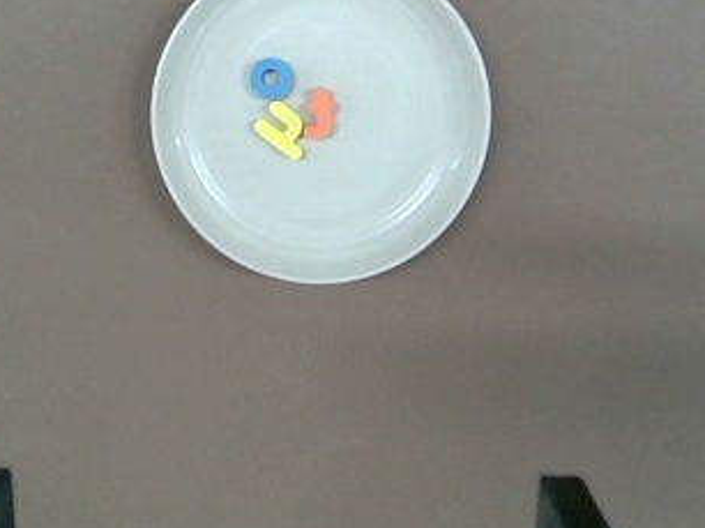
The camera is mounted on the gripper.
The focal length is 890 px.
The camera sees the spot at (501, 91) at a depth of 54 centimeters.
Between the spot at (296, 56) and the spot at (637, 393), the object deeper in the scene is the spot at (637, 393).
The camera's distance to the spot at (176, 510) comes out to 60 centimeters.
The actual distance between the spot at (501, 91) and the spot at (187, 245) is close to 22 centimeters.
